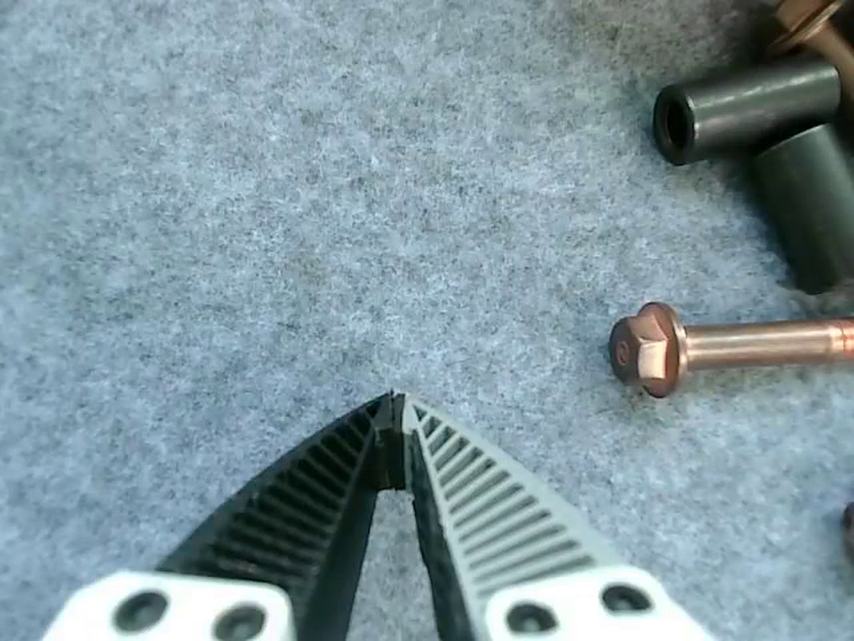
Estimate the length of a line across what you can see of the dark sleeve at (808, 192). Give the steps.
Real size ≈ 3.1 cm
Opposite edges: (785, 140), (847, 278)
Apparent size = sqrt((847 - 785)^2 + (278 - 140)^2) = 151 px
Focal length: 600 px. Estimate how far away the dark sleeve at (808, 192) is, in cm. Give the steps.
Depth = focal length * real size / apparent size = 600 * 3.1 / 151 = 12.3 cm
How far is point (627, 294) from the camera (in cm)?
13.7
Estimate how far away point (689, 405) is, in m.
0.136
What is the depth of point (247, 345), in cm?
13.3
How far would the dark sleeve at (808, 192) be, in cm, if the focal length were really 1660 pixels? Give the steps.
Depth = focal length * real size / apparent size = 1660 * 3.1 / 151 = 34.1 cm
